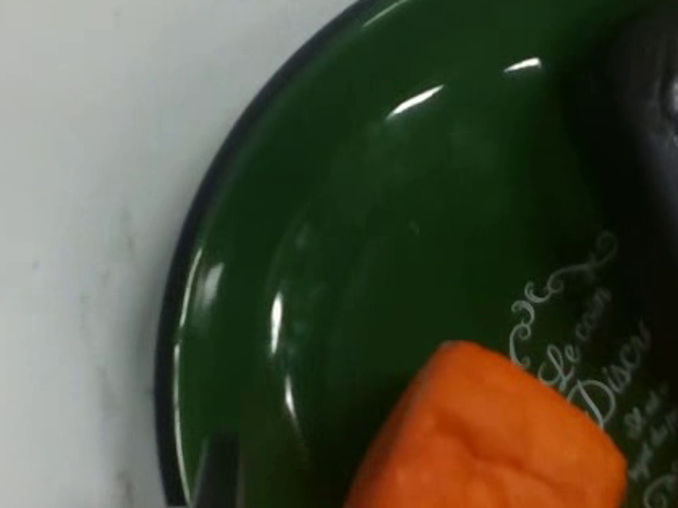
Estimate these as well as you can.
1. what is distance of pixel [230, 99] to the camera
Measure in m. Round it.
About 0.26 metres
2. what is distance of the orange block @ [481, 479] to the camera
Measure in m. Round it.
About 0.21 metres
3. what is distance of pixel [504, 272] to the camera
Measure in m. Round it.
About 0.26 metres
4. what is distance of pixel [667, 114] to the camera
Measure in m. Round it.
About 0.23 metres
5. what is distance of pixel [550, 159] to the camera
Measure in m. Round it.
About 0.26 metres
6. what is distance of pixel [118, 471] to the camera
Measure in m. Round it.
About 0.24 metres
